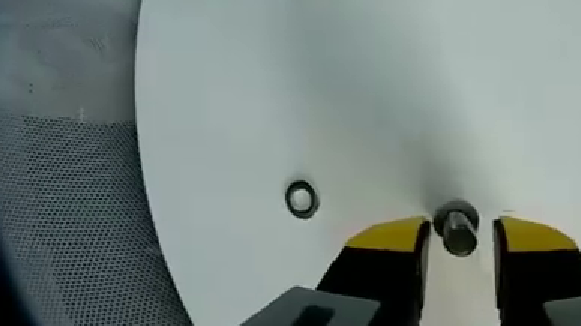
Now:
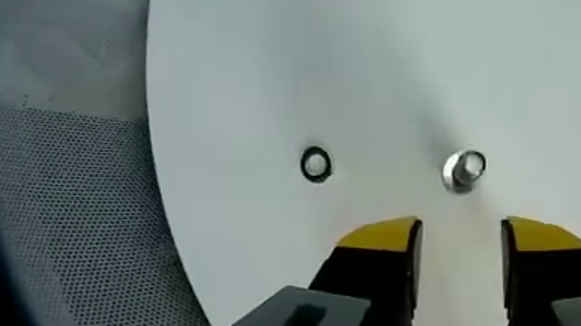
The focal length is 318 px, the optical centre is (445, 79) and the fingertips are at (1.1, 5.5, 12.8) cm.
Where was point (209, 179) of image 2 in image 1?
[195, 199]
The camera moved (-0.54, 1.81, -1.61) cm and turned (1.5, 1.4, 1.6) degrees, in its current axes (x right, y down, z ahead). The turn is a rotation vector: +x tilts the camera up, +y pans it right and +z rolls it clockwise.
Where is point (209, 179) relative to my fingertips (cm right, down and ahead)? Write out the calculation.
Match in image 1: (195, 199)
Lens distortion: too large to triangulate
Estimated depth ≈ 14.5 cm
Right of the camera ≈ -14.2 cm
Down from the camera ≈ 6.0 cm
From the fingertips = (right, down, depth) − fingertips = (-14.2, 6.0, 14.5) − (1.1, 5.5, 12.8) = (-15.3, 0.5, 1.7) cm
Between the fingers? no
